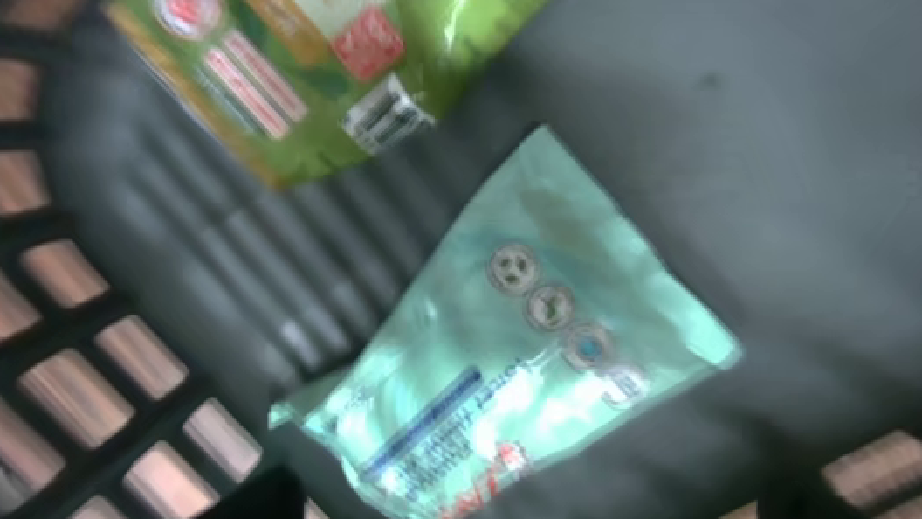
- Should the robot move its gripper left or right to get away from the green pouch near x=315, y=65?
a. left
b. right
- b
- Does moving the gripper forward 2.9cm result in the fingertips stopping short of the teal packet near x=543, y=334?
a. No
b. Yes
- b
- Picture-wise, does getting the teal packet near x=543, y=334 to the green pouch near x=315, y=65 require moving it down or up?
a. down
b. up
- b
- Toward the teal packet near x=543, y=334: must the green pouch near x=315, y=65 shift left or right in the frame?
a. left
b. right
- b
